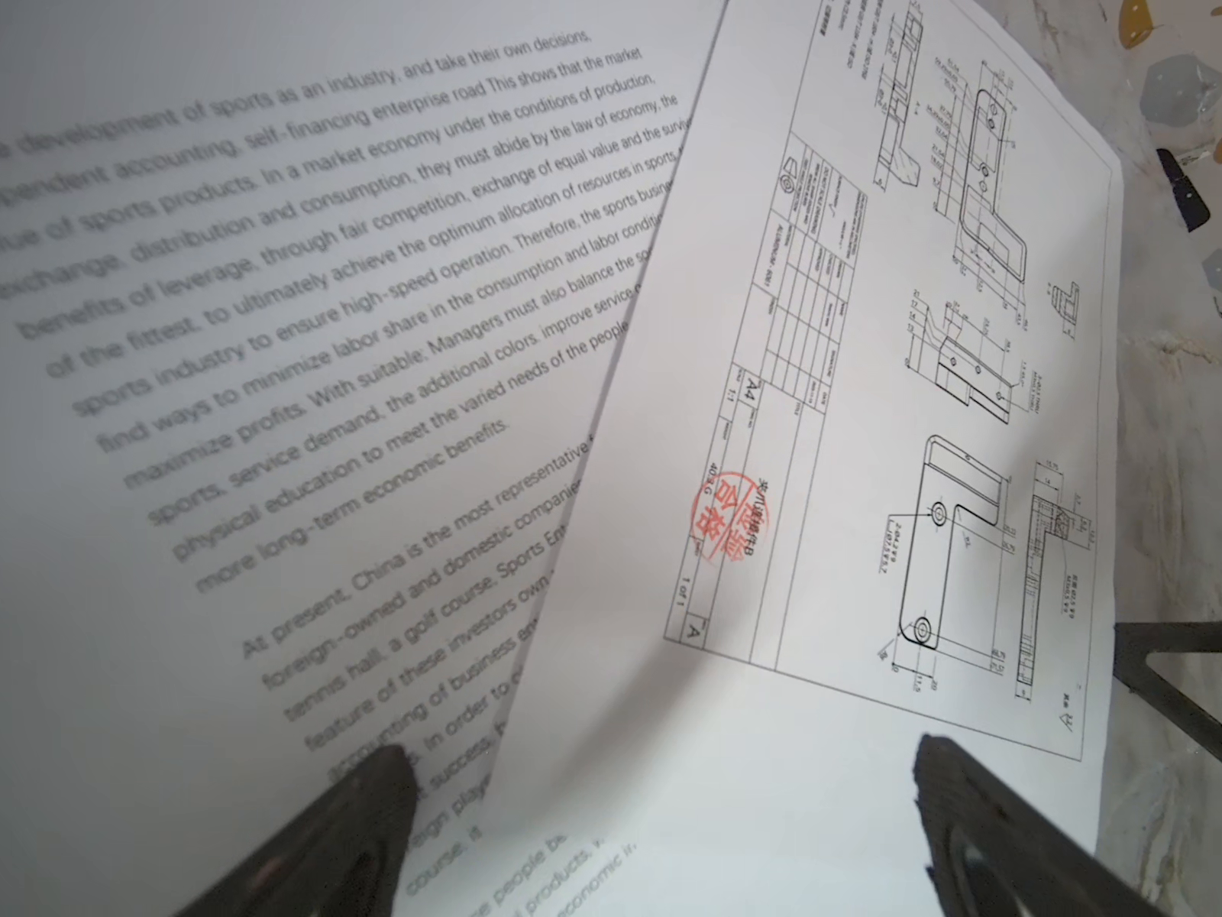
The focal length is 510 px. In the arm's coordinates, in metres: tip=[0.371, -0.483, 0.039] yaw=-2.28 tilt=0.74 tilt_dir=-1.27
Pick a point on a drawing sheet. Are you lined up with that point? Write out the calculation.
Drawing sheet: pixel (832, 568)
Going straight down, the gripper lands at: (614, 746)
Offset right in the image: about 0.064 m
Offset up in the image: about 0.035 m
Image right, in the arm's axes = (cos(yaw), sin(yaw)) = (cos(-2.28), sin(-2.28)) = (-0.651, -0.759)
Image up, in the arm's axes = (-sin(yaw), cos(yaw)) = (0.759, -0.651)
Move = offset right * image right + offset up * image up = 0.064 * (-0.651, -0.759) + 0.035 * (0.759, -0.651) = (-0.015, -0.071) m
Goal = tip + move = (0.371, -0.483) + (-0.015, -0.071) = (0.356, -0.554) m
Distance to move = sqrt((-0.015)^2 + (-0.071)^2) = 0.073 m
Lined up (within 0.02 m)? 0.073 >= 0.02, so no
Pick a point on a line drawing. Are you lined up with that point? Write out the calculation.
Line drawing: pixel (898, 163)
Going straight down, the gripper lands at: (614, 746)
Offset right in the image: about 0.097 m
Offset up in the image: about 0.160 m
Image right, in the arm's axes = (cos(yaw), sin(yaw)) = (cos(-2.28), sin(-2.28)) = (-0.651, -0.759)
Image up, in the arm's axes = (-sin(yaw), cos(yaw)) = (0.759, -0.651)
Move = offset right * image right + offset up * image up = 0.097 * (-0.651, -0.759) + 0.160 * (0.759, -0.651) = (0.058, -0.178) m
Goal = tip + move = (0.371, -0.483) + (0.058, -0.178) = (0.429, -0.661) m
Distance to move = sqrt(0.058^2 + (-0.178)^2) = 0.187 m
Lined up (within 0.02 m)? 0.187 >= 0.02, so no
